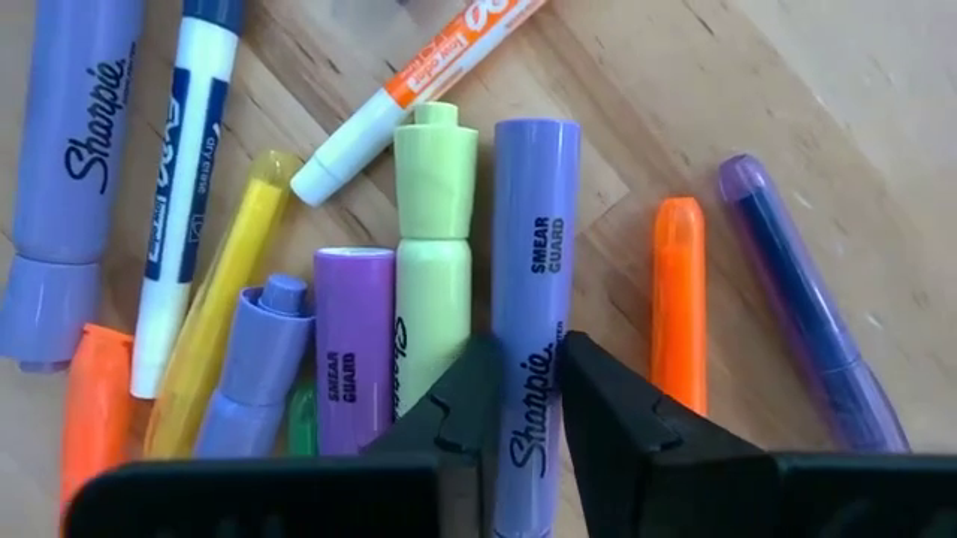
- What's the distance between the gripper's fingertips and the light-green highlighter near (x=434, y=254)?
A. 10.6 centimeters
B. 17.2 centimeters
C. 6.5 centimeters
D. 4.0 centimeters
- D. 4.0 centimeters
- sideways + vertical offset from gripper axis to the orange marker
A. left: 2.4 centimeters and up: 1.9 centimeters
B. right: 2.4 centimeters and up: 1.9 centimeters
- B. right: 2.4 centimeters and up: 1.9 centimeters
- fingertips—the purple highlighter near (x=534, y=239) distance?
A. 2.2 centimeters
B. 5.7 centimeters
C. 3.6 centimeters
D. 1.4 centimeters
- C. 3.6 centimeters
